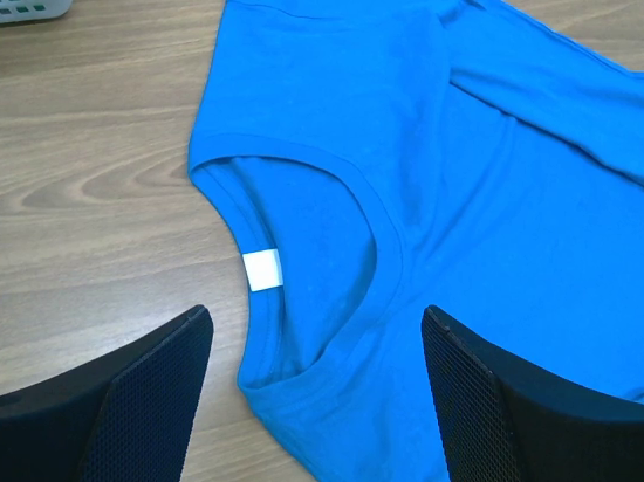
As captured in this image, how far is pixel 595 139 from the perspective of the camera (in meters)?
0.37

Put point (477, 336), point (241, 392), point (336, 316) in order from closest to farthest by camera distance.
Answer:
point (477, 336) < point (241, 392) < point (336, 316)

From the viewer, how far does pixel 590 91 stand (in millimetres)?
389

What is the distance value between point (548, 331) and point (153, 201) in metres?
0.29

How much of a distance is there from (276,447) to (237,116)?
22.4 cm

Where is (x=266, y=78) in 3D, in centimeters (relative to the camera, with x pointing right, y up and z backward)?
(-4.1, 12.0, -34.3)

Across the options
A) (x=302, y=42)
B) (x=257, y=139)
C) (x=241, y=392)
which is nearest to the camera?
(x=241, y=392)

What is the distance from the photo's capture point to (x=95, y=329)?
28.2cm

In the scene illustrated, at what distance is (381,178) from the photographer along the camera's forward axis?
1.102 feet

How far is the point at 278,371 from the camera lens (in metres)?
0.29

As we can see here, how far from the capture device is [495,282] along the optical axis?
331 mm

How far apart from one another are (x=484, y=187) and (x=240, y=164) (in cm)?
18.3

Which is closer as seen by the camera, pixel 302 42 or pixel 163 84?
pixel 163 84

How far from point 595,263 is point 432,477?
0.672ft

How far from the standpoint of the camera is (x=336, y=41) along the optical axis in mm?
362

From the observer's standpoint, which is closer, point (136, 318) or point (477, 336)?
point (477, 336)

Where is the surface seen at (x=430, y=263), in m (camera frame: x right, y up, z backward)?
(0.077, -0.016, -0.325)

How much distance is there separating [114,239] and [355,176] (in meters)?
0.17

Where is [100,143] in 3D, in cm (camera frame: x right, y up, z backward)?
(-15.0, 6.6, -31.4)

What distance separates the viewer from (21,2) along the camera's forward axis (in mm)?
299

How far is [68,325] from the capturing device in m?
0.28

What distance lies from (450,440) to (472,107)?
31.1 centimetres

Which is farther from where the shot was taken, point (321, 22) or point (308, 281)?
point (321, 22)
